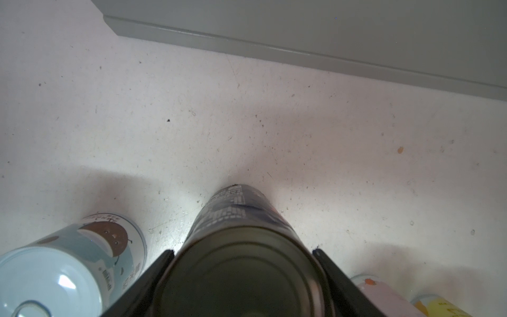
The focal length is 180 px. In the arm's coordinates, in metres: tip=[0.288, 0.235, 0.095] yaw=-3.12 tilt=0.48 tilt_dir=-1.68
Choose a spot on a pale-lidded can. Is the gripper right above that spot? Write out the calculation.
Pale-lidded can: pixel (66, 275)
Going straight down, the gripper lands at: (241, 258)
Error right in the picture ≈ -0.107 m
Error up in the picture ≈ -0.018 m
Picture right, in the arm's axes = (cos(yaw), sin(yaw)) = (cos(-3.12), sin(-3.12)) = (-1.000, -0.022)
Picture up, in the arm's axes = (-sin(yaw), cos(yaw)) = (0.022, -1.000)
Move = error right · picture right + error up · picture up = -0.107 · (-1.000, -0.022) + (-0.018) · (0.022, -1.000) = (0.107, 0.020) m
New position = tip + move = (0.288, 0.235) + (0.107, 0.020) = (0.395, 0.255) m
Distance to move = √(0.107² + 0.020²) = 0.109 m
Lined up (within 0.02 m)? 0.109 ≥ 0.02, so no
